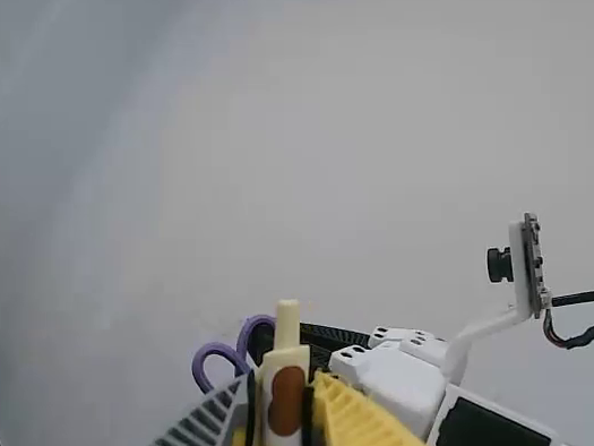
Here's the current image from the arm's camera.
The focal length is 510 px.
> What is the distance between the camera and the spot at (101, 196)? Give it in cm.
146 cm
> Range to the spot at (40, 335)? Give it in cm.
144 cm
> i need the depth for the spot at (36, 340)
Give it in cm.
144 cm
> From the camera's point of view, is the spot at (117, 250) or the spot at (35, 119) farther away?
The spot at (35, 119)
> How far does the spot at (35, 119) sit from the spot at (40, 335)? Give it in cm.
69 cm
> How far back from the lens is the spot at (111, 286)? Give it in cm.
133 cm
